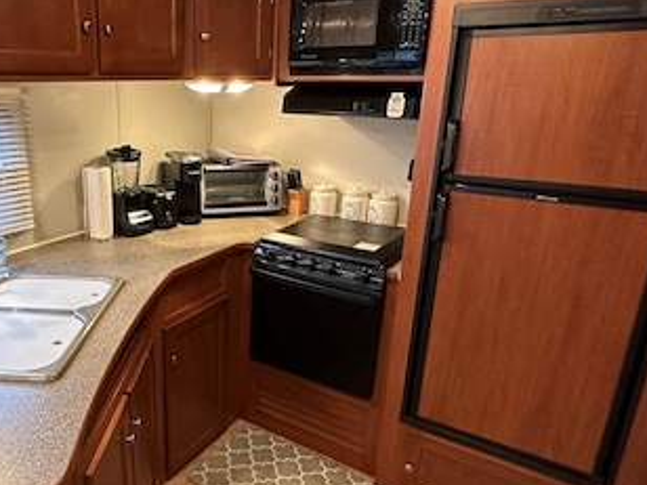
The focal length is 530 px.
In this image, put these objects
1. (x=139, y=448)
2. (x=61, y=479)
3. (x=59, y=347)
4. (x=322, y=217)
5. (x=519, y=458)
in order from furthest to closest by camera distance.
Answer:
(x=322, y=217) > (x=519, y=458) > (x=139, y=448) > (x=59, y=347) > (x=61, y=479)

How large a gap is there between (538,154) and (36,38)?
159 cm

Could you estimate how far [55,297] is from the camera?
1.73m

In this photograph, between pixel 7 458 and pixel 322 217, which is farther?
pixel 322 217

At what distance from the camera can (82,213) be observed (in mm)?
2308

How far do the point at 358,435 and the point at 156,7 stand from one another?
1.96 m

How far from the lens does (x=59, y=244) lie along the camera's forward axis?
218cm

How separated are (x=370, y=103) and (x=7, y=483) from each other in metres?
1.89

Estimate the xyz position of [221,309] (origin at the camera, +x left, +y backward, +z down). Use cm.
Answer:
(47, -232, 30)

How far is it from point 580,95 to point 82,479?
170cm

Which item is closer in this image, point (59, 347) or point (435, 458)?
point (59, 347)

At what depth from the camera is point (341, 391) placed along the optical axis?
2.36m

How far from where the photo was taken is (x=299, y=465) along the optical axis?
7.99ft

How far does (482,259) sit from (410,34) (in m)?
0.87

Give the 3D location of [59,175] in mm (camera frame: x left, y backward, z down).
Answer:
(1168, -2154, -297)

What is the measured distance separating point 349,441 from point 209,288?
3.08 feet

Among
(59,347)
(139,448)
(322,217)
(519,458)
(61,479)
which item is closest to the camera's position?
(61,479)

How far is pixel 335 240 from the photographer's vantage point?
236 centimetres

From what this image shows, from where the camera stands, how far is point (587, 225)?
6.03 ft

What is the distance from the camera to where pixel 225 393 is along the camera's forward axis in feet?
8.26

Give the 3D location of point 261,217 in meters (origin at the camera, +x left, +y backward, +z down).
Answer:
(0.35, -2.77, -0.13)

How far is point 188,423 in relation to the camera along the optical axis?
2.24m

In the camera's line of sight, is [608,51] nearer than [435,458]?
Yes
